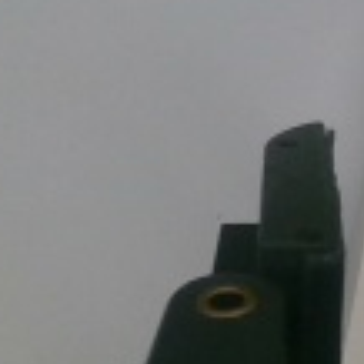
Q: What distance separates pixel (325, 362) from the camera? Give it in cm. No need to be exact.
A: Somewhere near 8 cm.
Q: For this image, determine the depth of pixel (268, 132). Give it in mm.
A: Around 286 mm.
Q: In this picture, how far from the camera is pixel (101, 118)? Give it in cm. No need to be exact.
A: That's 29 cm.
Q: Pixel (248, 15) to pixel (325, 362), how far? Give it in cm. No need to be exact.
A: About 26 cm, straight-line.
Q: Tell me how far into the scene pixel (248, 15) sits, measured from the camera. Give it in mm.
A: Around 318 mm.
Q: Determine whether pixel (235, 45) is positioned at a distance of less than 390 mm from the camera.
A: Yes
